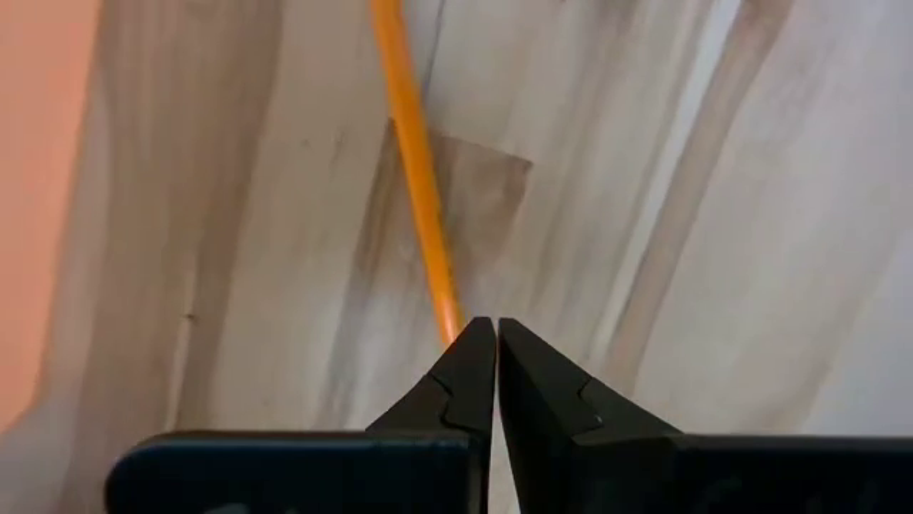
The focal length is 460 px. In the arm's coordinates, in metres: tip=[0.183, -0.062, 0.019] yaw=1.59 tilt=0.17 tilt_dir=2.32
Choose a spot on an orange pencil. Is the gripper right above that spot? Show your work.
Orange pencil: at (415, 159)
Spot straight below the gripper: (477, 292)
Offset right in the picture ≈ -0.018 m
Offset up in the picture ≈ 0.041 m
Picture right, in the arm's axes = (cos(yaw), sin(yaw)) = (cos(1.59), sin(1.59)) = (-0.019, 1.000)
Picture up, in the arm's axes = (-sin(yaw), cos(yaw)) = (-1.000, -0.019)
Move = offset right · picture right + offset up · picture up = -0.018 · (-0.019, 1.000) + 0.041 · (-1.000, -0.019) = (-0.041, -0.019) m
Target = tip + move = (0.183, -0.062) + (-0.041, -0.019) = (0.142, -0.081) m
Distance to move = √((-0.041)² + (-0.019)²) = 0.045 m
Lined up (within 0.02 m)? 0.045 ≥ 0.02, so no
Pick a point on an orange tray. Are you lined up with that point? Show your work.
Orange tray: at (36, 172)
Spot straight below the gripper: (477, 292)
Offset right in the picture ≈ -0.119 m
Offset up in the picture ≈ 0.038 m
Picture right, in the arm's axes = (cos(yaw), sin(yaw)) = (cos(1.59), sin(1.59)) = (-0.019, 1.000)
Picture up, in the arm's axes = (-sin(yaw), cos(yaw)) = (-1.000, -0.019)
Move = offset right · picture right + offset up · picture up = -0.119 · (-0.019, 1.000) + 0.038 · (-1.000, -0.019) = (-0.036, -0.120) m
Target = tip + move = (0.183, -0.062) + (-0.036, -0.120) = (0.147, -0.182) m
Distance to move = √((-0.036)² + (-0.120)²) = 0.125 m
Lined up (within 0.02 m)? 0.125 ≥ 0.02, so no
